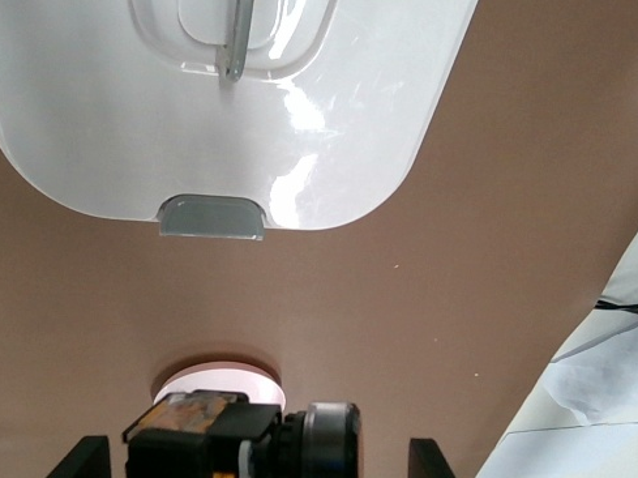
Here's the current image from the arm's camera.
**Question:** Tell me the distance between point x=226, y=396 and point x=587, y=281.
[A] 35.5 inches [B] 16.3 inches [C] 24.0 inches
**Answer:** [C]

**Question:** How far away from the viewer does point x=18, y=12 sit?
[A] 8.7 inches [B] 4.4 inches
**Answer:** [A]

**Question:** I need to know which of point x=351, y=233 and point x=68, y=11 is farther from the camera.
[A] point x=351, y=233 [B] point x=68, y=11
**Answer:** [A]

**Question:** If I drew a straight line from point x=68, y=11 to point x=18, y=12, how long would it be?
[A] 1.6 inches [B] 0.8 inches
**Answer:** [B]

**Question:** Give the depth of point x=226, y=396 relative to the camera.
[A] 12.5 inches [B] 7.2 inches
**Answer:** [B]

**Question:** distance camera point x=313, y=120
[A] 5.1 inches [B] 1.1 inches [C] 11.1 inches [D] 2.4 inches
**Answer:** [C]

**Question:** I want to know how far point x=257, y=379 is from the camera.
[A] 25.6 inches [B] 15.0 inches
**Answer:** [A]

**Question:** Estimate, in the real 3D scene, the distance from point x=257, y=379 to point x=351, y=233.
[A] 13.8 inches [B] 6.9 inches [C] 19.5 inches [D] 9.7 inches
**Answer:** [D]

